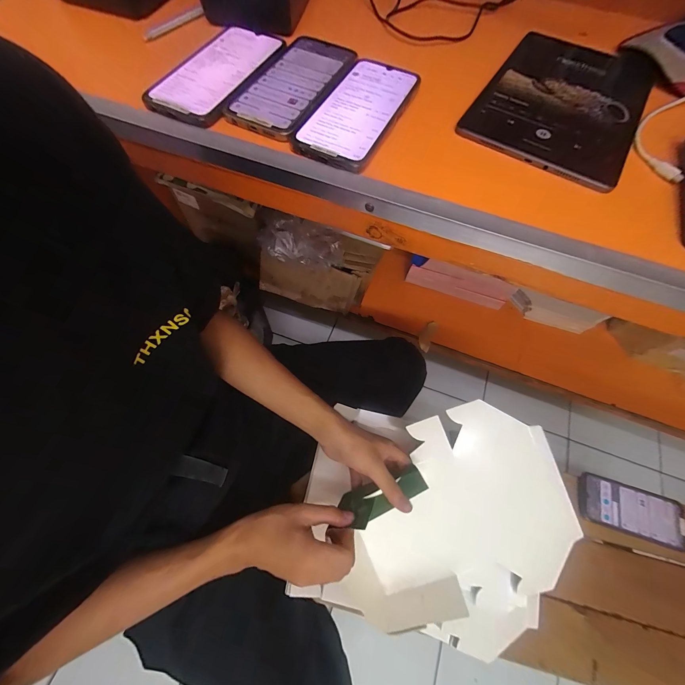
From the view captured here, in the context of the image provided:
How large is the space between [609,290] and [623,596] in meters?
0.55

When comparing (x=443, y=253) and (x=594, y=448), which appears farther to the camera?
(x=594, y=448)

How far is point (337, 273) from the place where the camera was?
0.70 meters

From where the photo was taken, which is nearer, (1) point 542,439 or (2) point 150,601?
(2) point 150,601

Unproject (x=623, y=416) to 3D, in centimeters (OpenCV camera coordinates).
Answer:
(77.3, 20.2, 81.5)

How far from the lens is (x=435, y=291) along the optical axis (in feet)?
2.94

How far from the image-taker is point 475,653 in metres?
0.42

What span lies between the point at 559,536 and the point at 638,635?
24.9cm

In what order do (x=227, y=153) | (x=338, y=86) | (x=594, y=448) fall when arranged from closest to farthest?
(x=227, y=153) → (x=338, y=86) → (x=594, y=448)

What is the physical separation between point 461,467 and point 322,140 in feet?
1.49

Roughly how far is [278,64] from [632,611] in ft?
3.03

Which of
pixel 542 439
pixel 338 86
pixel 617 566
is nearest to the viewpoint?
pixel 338 86

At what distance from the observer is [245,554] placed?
12.99 inches

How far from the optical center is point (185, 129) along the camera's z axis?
296 mm

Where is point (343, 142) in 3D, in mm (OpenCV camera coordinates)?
(1, -193, 286)

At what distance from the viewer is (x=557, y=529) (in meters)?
0.41

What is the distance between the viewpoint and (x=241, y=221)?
689 millimetres

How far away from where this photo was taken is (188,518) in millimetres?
344

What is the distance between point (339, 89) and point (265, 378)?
1.133ft

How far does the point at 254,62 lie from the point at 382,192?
0.23 m

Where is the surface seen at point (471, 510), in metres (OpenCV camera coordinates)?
(0.193, 0.251, 0.442)

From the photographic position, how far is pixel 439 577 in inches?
16.78

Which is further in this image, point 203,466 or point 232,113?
point 203,466
